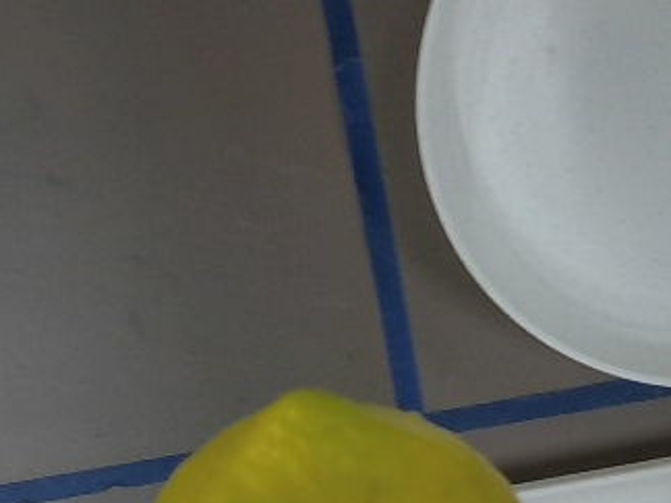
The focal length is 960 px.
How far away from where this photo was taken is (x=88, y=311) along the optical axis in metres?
0.346

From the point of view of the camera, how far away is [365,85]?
13.12 inches

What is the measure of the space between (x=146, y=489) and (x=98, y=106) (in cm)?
14.6

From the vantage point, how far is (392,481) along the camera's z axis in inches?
5.26

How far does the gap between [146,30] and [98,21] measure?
1.6cm

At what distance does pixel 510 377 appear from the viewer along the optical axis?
0.362 m

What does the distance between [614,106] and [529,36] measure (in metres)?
0.039

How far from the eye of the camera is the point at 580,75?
13.11 inches

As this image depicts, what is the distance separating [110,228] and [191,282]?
0.114 feet

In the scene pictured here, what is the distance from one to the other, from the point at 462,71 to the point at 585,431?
0.472ft

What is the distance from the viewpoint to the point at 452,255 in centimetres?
35.0

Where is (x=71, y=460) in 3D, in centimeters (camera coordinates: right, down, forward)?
(-10.0, 7.9, 35.9)

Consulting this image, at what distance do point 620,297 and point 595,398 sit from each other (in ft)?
0.136

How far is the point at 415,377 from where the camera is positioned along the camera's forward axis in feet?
1.180

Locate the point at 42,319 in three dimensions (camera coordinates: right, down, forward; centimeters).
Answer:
(-10.7, 2.5, 34.6)

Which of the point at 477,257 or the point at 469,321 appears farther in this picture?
the point at 469,321

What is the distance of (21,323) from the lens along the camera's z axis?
13.61 inches

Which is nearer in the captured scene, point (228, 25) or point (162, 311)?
point (228, 25)

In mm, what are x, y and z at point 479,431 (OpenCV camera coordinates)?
(54, 68, 367)

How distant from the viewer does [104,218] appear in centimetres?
33.8
